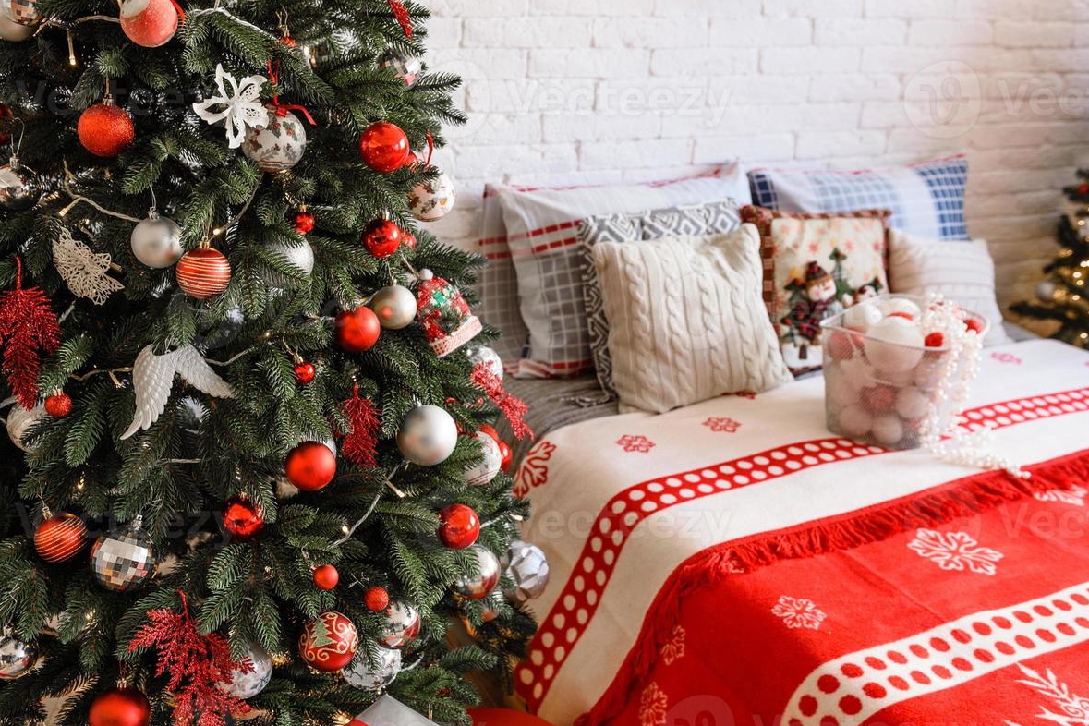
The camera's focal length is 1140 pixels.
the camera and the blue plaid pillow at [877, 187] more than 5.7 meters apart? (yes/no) no
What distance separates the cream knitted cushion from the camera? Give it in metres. approximately 2.38 meters
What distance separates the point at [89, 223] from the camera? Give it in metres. approximately 1.56 meters
